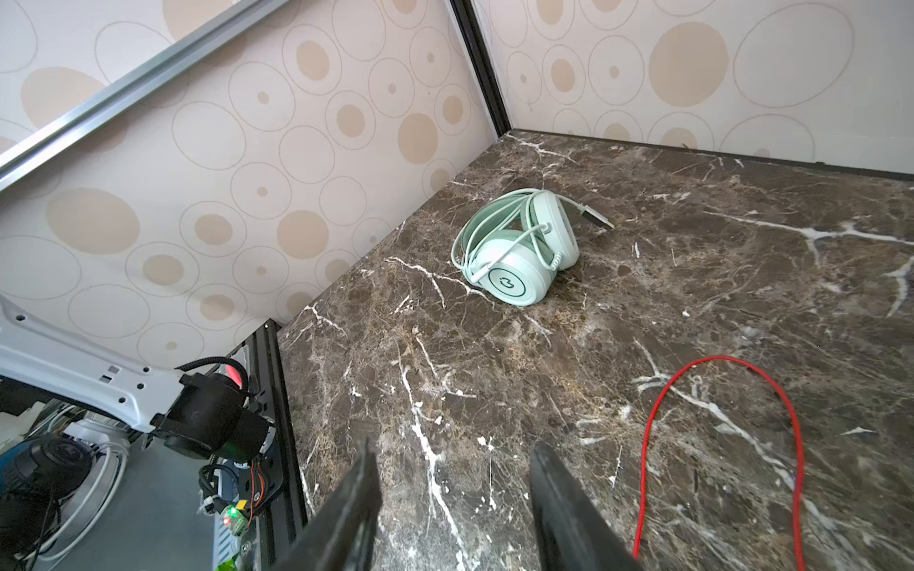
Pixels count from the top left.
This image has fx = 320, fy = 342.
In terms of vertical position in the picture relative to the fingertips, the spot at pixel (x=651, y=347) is further up.
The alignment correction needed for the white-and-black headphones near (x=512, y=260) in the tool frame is 69 mm to the right and 60 mm down.
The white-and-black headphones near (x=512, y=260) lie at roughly 372 mm from the camera.
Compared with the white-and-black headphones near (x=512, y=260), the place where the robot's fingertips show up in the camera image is lower.
